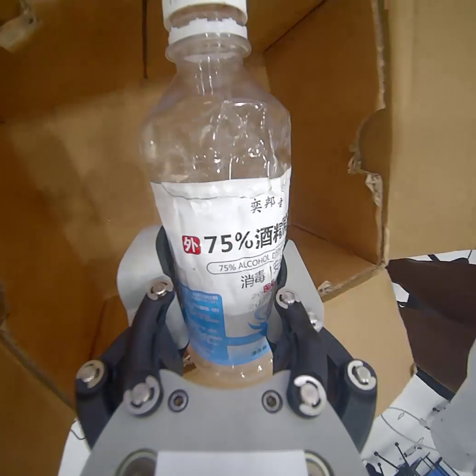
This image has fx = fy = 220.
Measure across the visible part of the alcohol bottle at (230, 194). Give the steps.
True size ≈ 5.4 cm
Opposite edges: (153, 194), (288, 194)
Size in the image = 288 - 153 = 135 px
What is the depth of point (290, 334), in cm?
8.0
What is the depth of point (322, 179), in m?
0.25
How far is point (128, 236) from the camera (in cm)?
27.7
